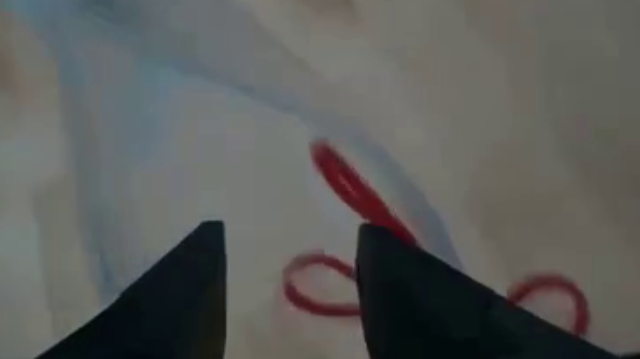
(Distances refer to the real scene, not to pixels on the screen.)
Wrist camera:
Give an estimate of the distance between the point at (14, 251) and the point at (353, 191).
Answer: Approx. 25.0 centimeters.
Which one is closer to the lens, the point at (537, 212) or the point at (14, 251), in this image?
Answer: The point at (537, 212).
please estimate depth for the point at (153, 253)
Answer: Approx. 32.7 centimeters.
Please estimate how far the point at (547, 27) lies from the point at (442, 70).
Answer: Approx. 4.8 centimeters.
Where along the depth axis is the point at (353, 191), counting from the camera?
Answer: Approx. 28.8 centimeters.
